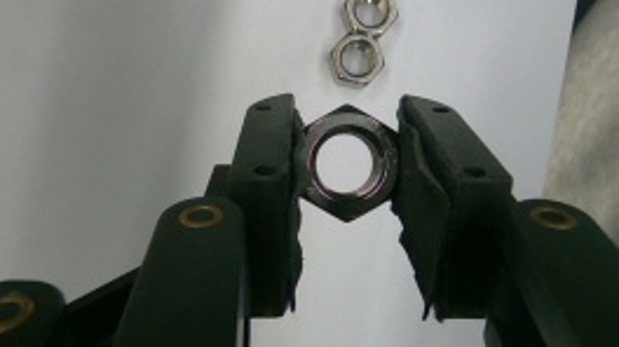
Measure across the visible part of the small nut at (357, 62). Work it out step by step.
Actual span ≈ 2.2 cm
Opposite edges: (357, 33), (357, 85)
Span in the image = 85 − 33 = 52 px
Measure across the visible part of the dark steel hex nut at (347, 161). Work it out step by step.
Actual span ≈ 2.2 cm
Opposite edges: (323, 210), (369, 118)
Span in the image = √((369 − 323)² + (210 − 118)²) = 103 px
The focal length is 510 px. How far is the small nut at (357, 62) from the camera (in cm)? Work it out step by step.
Distance = focal length × actual span ÷ span in the image = 510 × 2.2 ÷ 52 = 21.6 cm
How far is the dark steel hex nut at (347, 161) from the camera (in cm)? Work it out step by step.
Distance = focal length × actual span ÷ span in the image = 510 × 2.2 ÷ 103 = 10.9 cm
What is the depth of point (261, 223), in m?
0.085
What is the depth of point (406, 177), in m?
0.103
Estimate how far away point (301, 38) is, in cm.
22.3
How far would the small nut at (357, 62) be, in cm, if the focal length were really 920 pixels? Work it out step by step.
Distance = focal length × actual span ÷ span in the image = 920 × 2.2 ÷ 52 = 38.9 cm
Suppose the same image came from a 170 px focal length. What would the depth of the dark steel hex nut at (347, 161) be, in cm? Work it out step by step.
Distance = focal length × actual span ÷ span in the image = 170 × 2.2 ÷ 103 = 3.6 cm
